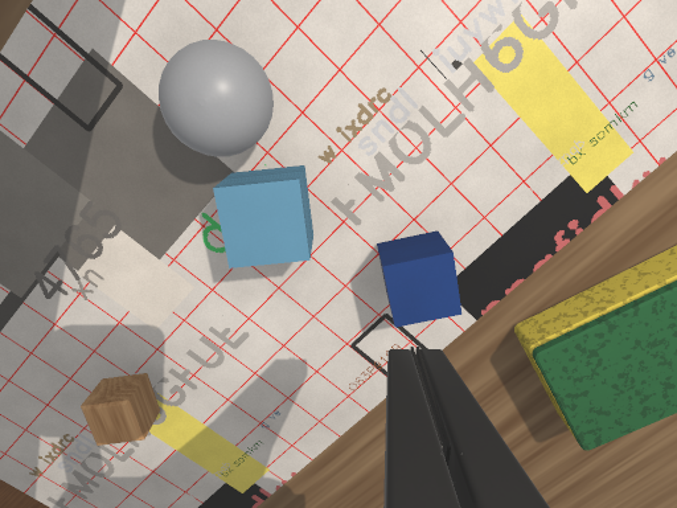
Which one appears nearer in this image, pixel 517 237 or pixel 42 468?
pixel 517 237

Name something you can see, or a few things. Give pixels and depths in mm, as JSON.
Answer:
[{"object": "block", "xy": [419, 278], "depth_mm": 191}, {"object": "sponge", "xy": [610, 352], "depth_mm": 207}, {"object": "ball", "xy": [216, 98], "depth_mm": 154}]

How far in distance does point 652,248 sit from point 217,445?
25.6 cm

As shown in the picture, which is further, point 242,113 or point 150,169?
point 150,169

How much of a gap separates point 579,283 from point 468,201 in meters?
0.075

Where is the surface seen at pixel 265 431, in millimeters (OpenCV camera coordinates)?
(-42, 102, 257)

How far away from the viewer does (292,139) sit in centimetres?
20.0

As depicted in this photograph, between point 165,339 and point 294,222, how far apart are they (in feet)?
0.357

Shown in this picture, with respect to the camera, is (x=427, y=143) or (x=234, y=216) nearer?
(x=234, y=216)

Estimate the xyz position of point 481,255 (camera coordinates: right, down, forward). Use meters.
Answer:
(0.071, 0.001, 0.220)

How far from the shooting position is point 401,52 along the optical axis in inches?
7.40

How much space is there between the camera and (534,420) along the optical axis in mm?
257

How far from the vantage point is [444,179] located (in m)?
0.207

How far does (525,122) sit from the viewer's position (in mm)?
198

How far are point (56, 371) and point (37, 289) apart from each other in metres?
0.049

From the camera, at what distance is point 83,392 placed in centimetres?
24.7

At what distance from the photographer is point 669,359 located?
8.19 inches

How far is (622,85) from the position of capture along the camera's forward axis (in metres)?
0.193
